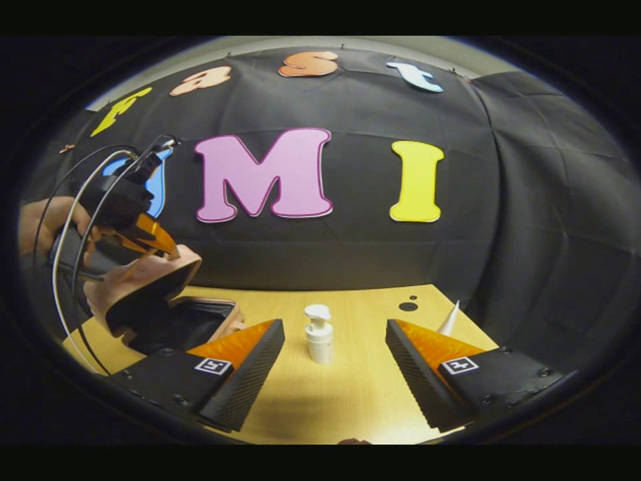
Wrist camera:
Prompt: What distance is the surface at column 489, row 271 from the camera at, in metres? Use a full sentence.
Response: In this image, the depth of the surface at column 489, row 271 is roughly 0.590 m.

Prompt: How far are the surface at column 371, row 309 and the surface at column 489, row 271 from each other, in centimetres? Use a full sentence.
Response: The direct distance between the surface at column 371, row 309 and the surface at column 489, row 271 works out to 49.1 cm.

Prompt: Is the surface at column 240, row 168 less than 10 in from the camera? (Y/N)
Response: N

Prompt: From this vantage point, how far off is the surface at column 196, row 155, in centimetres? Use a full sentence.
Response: The estimated depth of the surface at column 196, row 155 from the camera is 49.1 cm.

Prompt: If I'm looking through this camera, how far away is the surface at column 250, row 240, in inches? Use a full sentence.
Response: The surface at column 250, row 240 lies at roughly 22.0 in from the camera.

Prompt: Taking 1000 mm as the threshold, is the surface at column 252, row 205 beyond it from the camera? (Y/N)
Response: N

